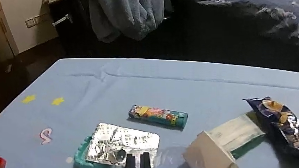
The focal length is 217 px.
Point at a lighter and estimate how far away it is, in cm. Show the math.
Location: (159, 116)
Endpoints: (128, 112), (186, 122)
Apparent size = sqrt((186 - 128)**2 + (122 - 112)**2) = 59 px
Physical size ~ 8.0 cm
Distance from the camera = focal length * physical size / apparent size = 217 * 8.0 / 59 = 29.4 cm
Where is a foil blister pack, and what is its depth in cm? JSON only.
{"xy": [123, 148], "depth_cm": 24.9}
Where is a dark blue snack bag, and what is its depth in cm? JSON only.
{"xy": [289, 132], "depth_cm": 20.9}
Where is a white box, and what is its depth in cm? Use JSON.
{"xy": [212, 161], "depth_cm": 19.6}
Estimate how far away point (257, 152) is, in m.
0.221
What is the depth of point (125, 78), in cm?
38.9
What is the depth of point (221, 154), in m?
0.193
